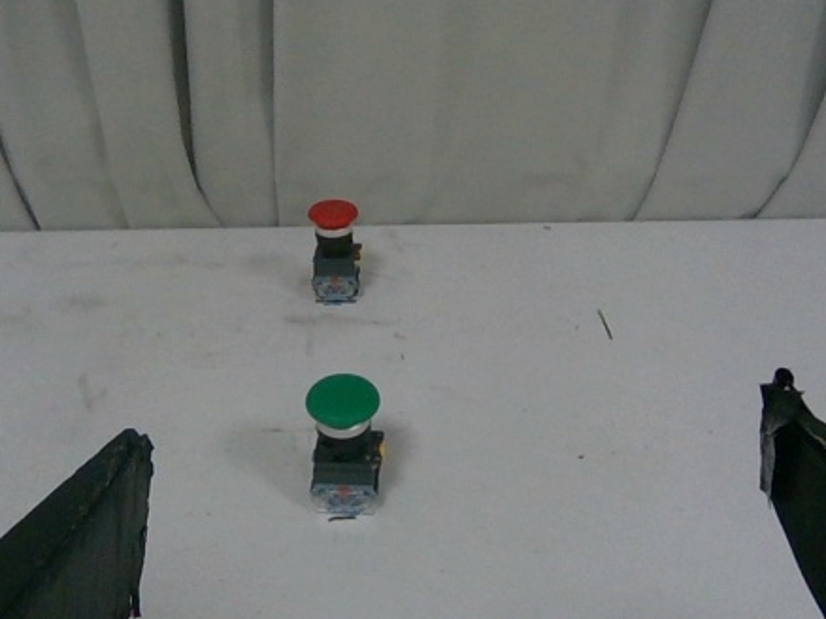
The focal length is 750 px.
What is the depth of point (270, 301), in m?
0.598
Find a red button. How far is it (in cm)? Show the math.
Position in the image: (332, 216)
Edge pixels: (308, 215), (357, 215)
Span in pixels = 357 - 308 = 49 px
Physical span ~ 3.7 cm
Depth = focal length * physical span / span in pixels = 750 * 3.7 / 49 = 56.6 cm
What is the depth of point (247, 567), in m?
0.391
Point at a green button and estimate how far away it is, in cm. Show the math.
Position in the image: (340, 401)
Edge pixels: (306, 401), (378, 401)
Span in pixels = 378 - 306 = 72 px
Physical span ~ 3.6 cm
Depth = focal length * physical span / span in pixels = 750 * 3.6 / 72 = 37.5 cm
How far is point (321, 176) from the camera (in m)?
0.662
